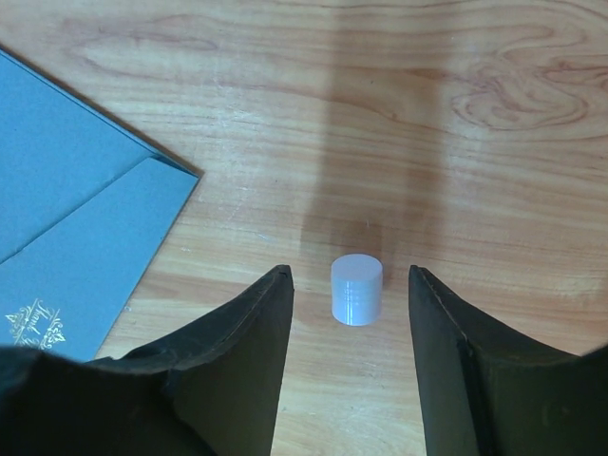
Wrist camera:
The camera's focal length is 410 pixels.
<question>Check whether the small white cap near (355, 268) measures more than 3 cm from side to side.</question>
<answer>no</answer>
<question>length the small white cap near (355, 268) please
Use cm.</question>
<answer>2.7 cm</answer>
<question>What distance is the envelope near (70, 194) from the camera at? Use cm.</question>
<answer>15.4 cm</answer>
